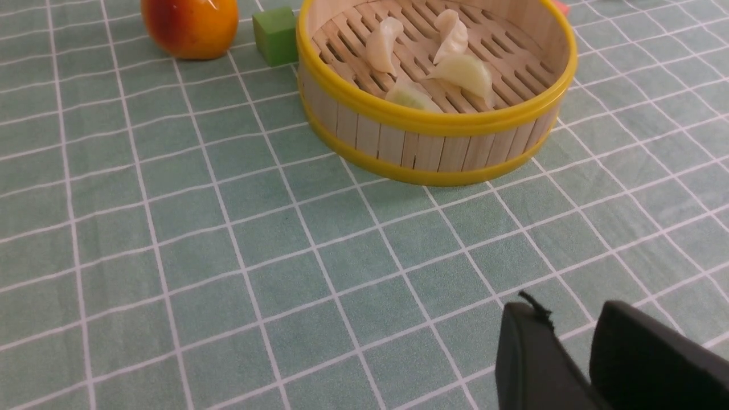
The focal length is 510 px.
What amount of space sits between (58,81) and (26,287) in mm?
205

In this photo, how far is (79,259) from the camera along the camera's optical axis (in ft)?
1.09

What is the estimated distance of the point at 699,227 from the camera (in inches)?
15.30

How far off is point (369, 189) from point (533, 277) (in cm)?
13.1

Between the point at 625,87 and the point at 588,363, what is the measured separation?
0.46 m

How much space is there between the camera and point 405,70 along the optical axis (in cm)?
43.7

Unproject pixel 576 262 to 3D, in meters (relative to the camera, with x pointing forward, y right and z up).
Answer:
(0.360, 0.145, -0.035)

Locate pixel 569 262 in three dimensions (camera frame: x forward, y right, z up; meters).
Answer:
(0.359, 0.140, -0.036)

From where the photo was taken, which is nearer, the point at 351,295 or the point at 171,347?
the point at 171,347

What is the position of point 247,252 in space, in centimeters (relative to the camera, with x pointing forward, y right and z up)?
(34.3, -8.0, -2.7)

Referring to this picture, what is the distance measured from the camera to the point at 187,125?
0.41 m

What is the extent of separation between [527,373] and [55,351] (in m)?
0.29

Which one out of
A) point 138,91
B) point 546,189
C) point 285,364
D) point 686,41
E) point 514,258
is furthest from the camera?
point 686,41

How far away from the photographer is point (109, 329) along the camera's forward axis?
0.30 meters

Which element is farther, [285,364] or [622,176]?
[622,176]

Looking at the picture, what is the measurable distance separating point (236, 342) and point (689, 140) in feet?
1.36

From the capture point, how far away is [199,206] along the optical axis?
36.4 centimetres

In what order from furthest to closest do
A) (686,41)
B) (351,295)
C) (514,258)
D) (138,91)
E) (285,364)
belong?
(686,41), (138,91), (514,258), (351,295), (285,364)

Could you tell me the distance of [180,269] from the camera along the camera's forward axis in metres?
0.33

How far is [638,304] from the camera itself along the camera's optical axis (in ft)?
1.12

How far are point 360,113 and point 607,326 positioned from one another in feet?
0.90

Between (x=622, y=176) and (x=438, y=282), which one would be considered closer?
(x=438, y=282)

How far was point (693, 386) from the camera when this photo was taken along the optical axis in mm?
86
